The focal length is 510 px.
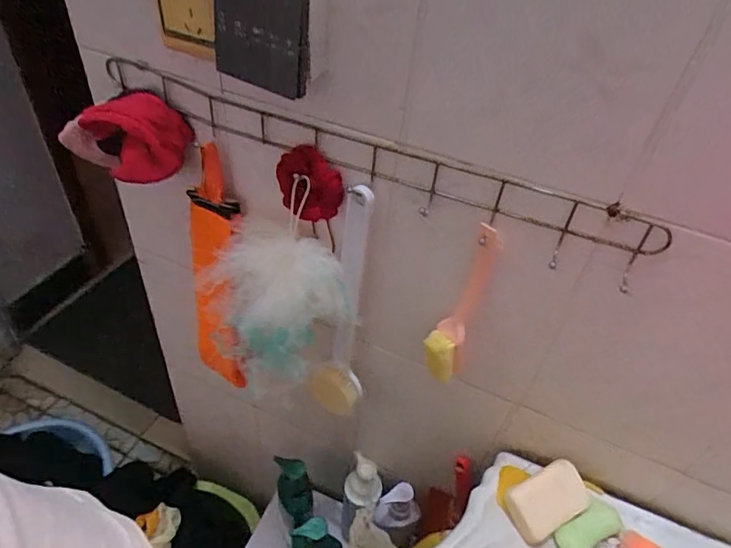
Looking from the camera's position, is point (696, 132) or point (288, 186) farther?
point (288, 186)

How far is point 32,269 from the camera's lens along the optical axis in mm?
1390

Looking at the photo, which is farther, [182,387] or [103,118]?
[182,387]

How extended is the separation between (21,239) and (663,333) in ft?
4.851

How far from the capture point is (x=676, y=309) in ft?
1.540

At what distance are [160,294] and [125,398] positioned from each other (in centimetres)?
78.9

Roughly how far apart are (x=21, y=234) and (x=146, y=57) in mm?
1051

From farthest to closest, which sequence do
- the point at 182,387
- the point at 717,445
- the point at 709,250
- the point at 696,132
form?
1. the point at 182,387
2. the point at 717,445
3. the point at 709,250
4. the point at 696,132

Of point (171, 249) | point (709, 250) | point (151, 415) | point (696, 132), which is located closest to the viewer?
point (696, 132)

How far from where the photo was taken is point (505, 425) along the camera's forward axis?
2.158 feet

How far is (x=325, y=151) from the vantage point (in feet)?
1.685

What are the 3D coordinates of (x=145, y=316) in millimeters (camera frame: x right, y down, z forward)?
(-600, 116, 1391)

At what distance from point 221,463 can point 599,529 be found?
88.0 cm

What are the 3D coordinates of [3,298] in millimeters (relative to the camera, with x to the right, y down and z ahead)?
(-988, 66, 1394)

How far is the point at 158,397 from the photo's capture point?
1.416 metres

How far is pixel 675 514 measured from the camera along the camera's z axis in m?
0.625

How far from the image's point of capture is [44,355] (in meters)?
1.436

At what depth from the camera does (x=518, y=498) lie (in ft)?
1.970

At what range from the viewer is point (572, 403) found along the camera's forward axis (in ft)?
1.956

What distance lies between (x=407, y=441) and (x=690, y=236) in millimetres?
494

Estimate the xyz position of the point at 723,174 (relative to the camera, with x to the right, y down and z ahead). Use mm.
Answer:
(275, -77, 393)

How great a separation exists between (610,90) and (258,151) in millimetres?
344

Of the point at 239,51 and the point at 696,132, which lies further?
the point at 239,51
